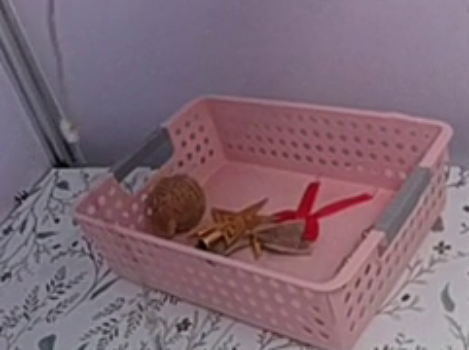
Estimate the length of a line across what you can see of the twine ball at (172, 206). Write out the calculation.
Actual span ≈ 5.7 cm
Edges: (146, 206), (205, 206)
Span in pixels = 205 - 146 = 59 px
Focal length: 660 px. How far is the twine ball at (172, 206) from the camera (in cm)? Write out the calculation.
Distance = focal length · actual span / span in pixels = 660 · 5.7 / 59 = 63.8 cm
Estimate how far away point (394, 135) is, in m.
0.58
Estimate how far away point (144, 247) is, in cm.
54.3
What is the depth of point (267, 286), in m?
0.47
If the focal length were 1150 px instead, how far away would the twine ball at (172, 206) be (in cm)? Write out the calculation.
Distance = focal length · actual span / span in pixels = 1150 · 5.7 / 59 = 111.1 cm
